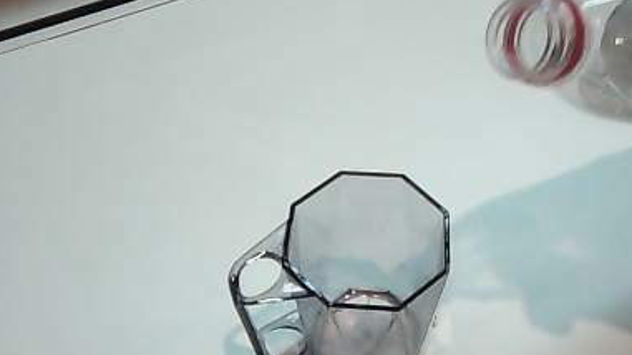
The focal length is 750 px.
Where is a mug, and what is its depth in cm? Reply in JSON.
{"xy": [360, 251], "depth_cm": 42.9}
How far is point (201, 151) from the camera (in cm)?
52.7
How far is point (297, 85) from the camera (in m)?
0.565
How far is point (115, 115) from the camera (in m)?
0.554
